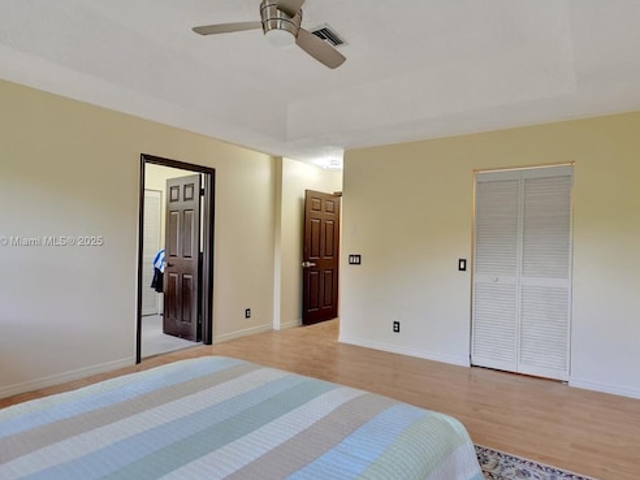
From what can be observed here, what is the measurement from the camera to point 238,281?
502cm

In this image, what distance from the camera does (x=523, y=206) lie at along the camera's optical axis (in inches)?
141

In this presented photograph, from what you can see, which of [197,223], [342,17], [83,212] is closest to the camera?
[342,17]

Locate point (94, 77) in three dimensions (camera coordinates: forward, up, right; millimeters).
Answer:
(2965, 1197, -1645)

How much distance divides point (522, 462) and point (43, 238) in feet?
12.7

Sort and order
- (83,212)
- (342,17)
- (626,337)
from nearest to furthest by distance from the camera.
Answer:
1. (342,17)
2. (626,337)
3. (83,212)

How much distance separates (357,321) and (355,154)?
6.89ft

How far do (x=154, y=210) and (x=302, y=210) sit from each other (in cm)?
255

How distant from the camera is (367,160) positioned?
184 inches

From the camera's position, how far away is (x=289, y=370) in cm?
371

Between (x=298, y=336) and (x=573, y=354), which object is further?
(x=298, y=336)

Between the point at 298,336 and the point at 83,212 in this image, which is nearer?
the point at 83,212

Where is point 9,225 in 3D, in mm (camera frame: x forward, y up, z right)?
(3170, 110, -2382)

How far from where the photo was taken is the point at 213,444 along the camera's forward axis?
4.16 feet

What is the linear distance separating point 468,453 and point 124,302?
11.4ft

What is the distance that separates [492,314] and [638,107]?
2203mm

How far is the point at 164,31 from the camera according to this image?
281 cm

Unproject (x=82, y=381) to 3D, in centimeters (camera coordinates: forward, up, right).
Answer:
(348, -123, -204)

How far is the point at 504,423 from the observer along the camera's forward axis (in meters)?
2.59

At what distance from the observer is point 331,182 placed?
20.6ft

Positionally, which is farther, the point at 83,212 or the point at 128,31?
the point at 83,212

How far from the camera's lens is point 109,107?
3664 millimetres

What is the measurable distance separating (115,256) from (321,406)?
3.01 m
